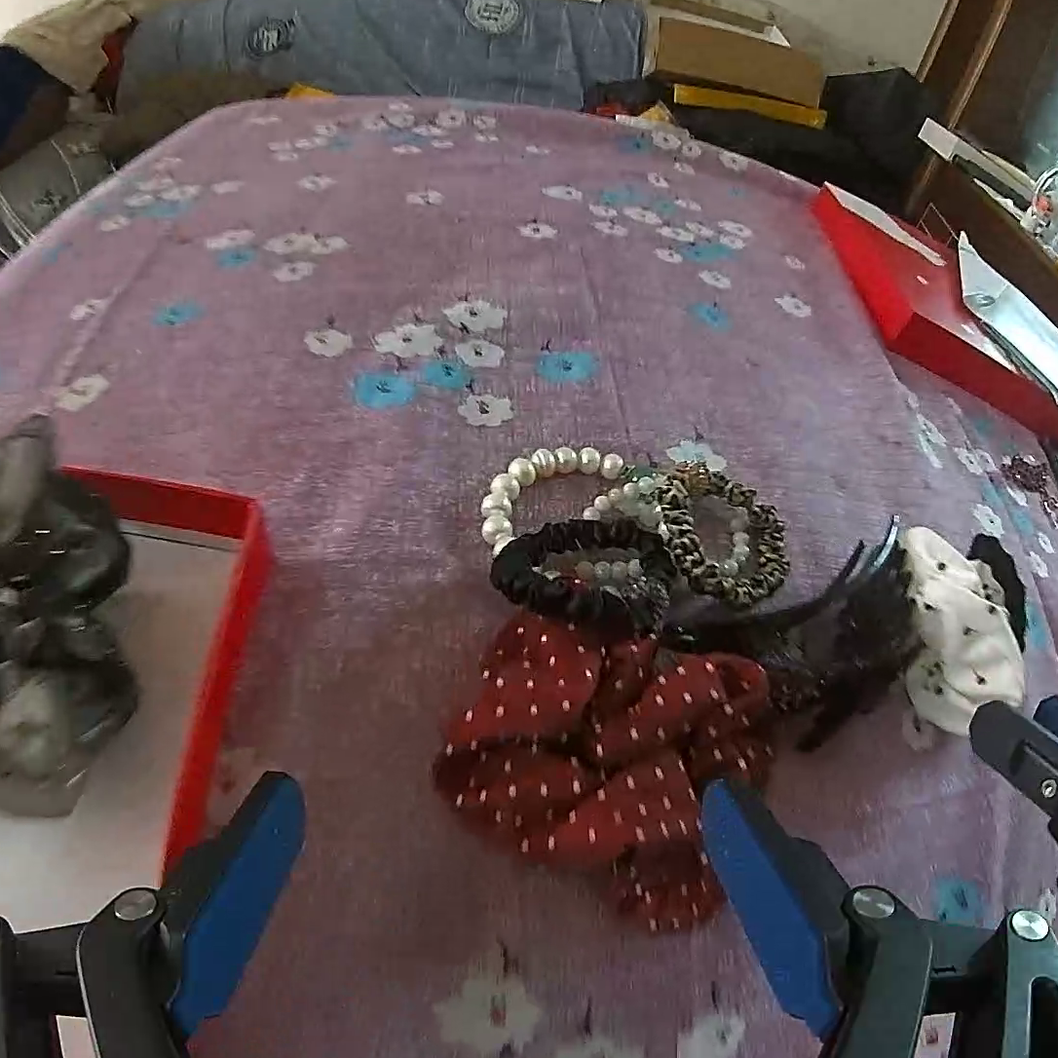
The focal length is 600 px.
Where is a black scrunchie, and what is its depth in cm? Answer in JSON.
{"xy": [577, 603], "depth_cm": 15.6}
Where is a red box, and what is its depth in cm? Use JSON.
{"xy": [918, 308], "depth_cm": 28.3}
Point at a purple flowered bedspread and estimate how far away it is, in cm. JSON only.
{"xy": [447, 1039], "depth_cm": 12.8}
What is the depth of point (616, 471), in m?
0.211
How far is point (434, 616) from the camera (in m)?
0.181
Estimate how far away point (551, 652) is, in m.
0.152
